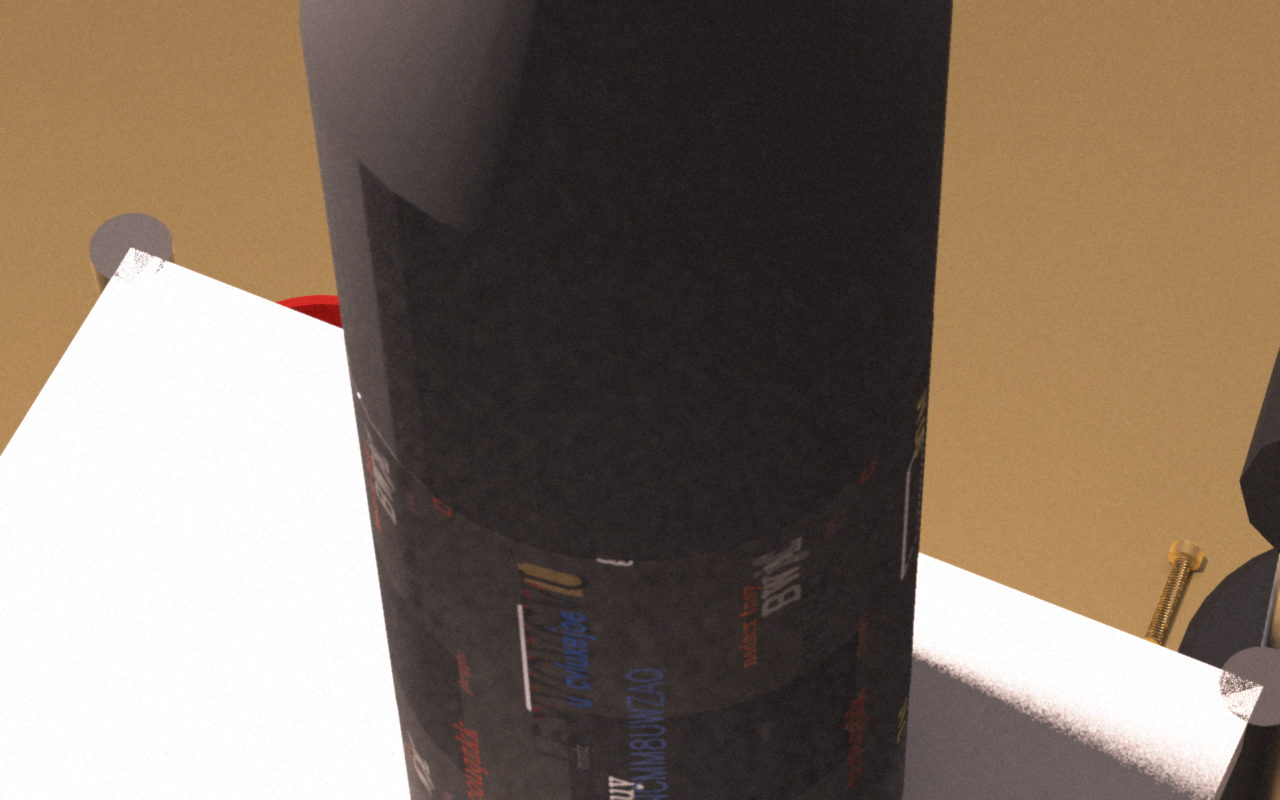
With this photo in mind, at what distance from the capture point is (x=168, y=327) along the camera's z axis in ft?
2.817

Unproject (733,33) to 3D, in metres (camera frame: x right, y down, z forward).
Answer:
(0.012, -0.046, 0.572)

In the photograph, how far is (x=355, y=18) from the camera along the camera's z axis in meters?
0.592

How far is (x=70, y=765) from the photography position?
810 millimetres

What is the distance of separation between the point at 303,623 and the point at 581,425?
21.4 centimetres

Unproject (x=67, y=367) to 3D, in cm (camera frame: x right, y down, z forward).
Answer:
(-10.8, -0.6, 85.4)

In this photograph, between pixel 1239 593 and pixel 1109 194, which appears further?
pixel 1109 194

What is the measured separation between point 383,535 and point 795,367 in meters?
0.101

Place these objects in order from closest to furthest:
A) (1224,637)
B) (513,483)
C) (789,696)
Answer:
(513,483)
(789,696)
(1224,637)

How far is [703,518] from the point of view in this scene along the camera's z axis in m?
0.644

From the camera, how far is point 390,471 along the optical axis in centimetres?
66.9

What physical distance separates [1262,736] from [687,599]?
186mm

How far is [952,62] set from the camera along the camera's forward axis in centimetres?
138.5

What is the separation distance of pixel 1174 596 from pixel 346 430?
1.579 feet

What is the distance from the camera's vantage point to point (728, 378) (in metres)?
0.613

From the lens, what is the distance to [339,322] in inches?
49.43

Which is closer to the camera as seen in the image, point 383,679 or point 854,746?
point 854,746
